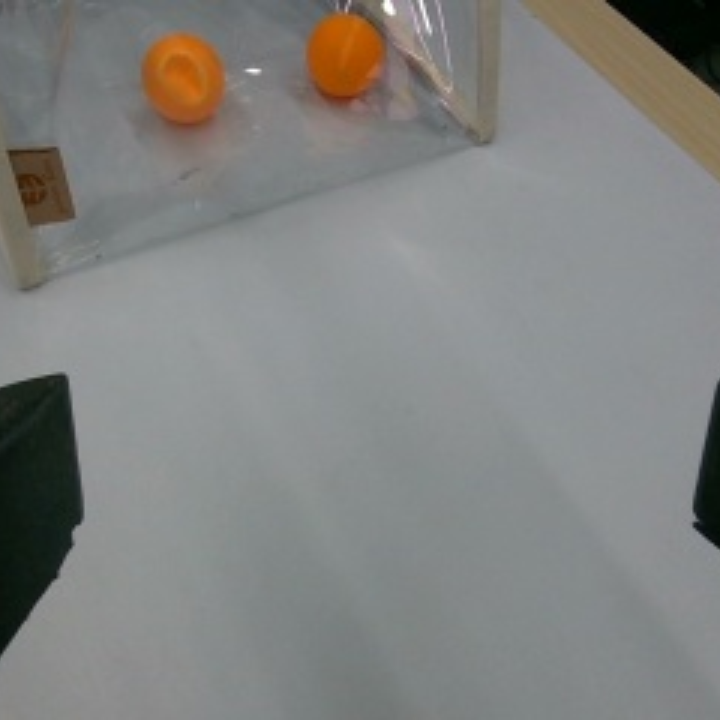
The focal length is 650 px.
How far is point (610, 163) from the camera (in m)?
0.355
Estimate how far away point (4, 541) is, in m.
0.069
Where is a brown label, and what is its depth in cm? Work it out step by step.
Location: (34, 163)
Opposite edges: (34, 151), (51, 221)
Size in the image = sqrt((51 - 34)^2 + (221 - 151)^2) = 72 px
Physical size: about 2.8 cm
Distance = focal length * physical size / size in the image = 650 * 2.8 / 72 = 25.3 cm
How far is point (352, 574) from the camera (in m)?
0.227
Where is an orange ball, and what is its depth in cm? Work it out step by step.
Location: (184, 79)
Opposite edges: (142, 78), (223, 78)
Size in the image = 223 - 142 = 81 px
Physical size: about 3.9 cm
Distance = focal length * physical size / size in the image = 650 * 3.9 / 81 = 31.3 cm
